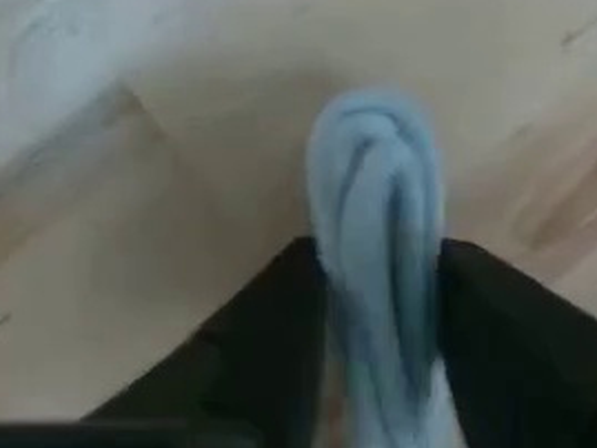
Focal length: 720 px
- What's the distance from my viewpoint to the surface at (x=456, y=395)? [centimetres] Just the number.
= 10.0
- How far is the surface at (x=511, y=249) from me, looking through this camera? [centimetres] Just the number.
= 11.2
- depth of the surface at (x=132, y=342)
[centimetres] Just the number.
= 10.6
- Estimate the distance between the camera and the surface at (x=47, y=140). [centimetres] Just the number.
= 10.1
